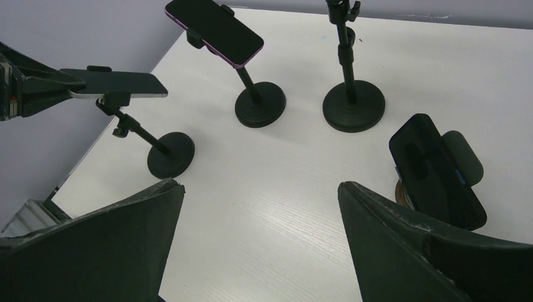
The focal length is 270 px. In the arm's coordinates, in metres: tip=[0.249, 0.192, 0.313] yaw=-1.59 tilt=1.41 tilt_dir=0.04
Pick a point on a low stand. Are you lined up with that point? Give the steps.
Low stand: pixel (354, 100)
Going straight down, the gripper lands at: (328, 261)
Error right in the picture: about 0.080 m
Error up in the picture: about 0.264 m
Picture right, in the arm's axes = (cos(yaw), sin(yaw)) = (cos(-1.59), sin(-1.59)) = (-0.019, -1.000)
Picture up, in the arm's axes = (-sin(yaw), cos(yaw)) = (1.000, -0.019)
Move = error right * picture right + error up * picture up = 0.080 * (-0.019, -1.000) + 0.264 * (1.000, -0.019) = (0.262, -0.085) m
Goal = tip + move = (0.249, 0.192) + (0.262, -0.085) = (0.511, 0.107) m
Distance to move = sqrt(0.262^2 + (-0.085)^2) = 0.275 m
Lined up (within 0.02 m)? 0.275 >= 0.02, so no
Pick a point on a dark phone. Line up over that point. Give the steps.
Dark phone: pixel (443, 198)
Going straight down, the gripper lands at: (328, 261)
Error right in the picture: about 0.147 m
Error up in the picture: about 0.047 m
Picture right, in the arm's axes = (cos(yaw), sin(yaw)) = (cos(-1.59), sin(-1.59)) = (-0.019, -1.000)
Picture up, in the arm's axes = (-sin(yaw), cos(yaw)) = (1.000, -0.019)
Move = error right * picture right + error up * picture up = 0.147 * (-0.019, -1.000) + 0.047 * (1.000, -0.019) = (0.044, -0.148) m
Goal = tip + move = (0.249, 0.192) + (0.044, -0.148) = (0.293, 0.044) m
Distance to move = sqrt(0.044^2 + (-0.148)^2) = 0.154 m
Lined up before moving (within 0.02 m)? 0.154 >= 0.02, so no
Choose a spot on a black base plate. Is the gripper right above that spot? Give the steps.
Black base plate: pixel (352, 117)
Going straight down, the gripper lands at: (328, 261)
Error right in the picture: about 0.071 m
Error up in the picture: about 0.235 m
Picture right, in the arm's axes = (cos(yaw), sin(yaw)) = (cos(-1.59), sin(-1.59)) = (-0.019, -1.000)
Picture up, in the arm's axes = (-sin(yaw), cos(yaw)) = (1.000, -0.019)
Move = error right * picture right + error up * picture up = 0.071 * (-0.019, -1.000) + 0.235 * (1.000, -0.019) = (0.234, -0.075) m
Goal = tip + move = (0.249, 0.192) + (0.234, -0.075) = (0.483, 0.117) m
Distance to move = sqrt(0.234^2 + (-0.075)^2) = 0.246 m
Lined up (within 0.02 m)? 0.246 >= 0.02, so no
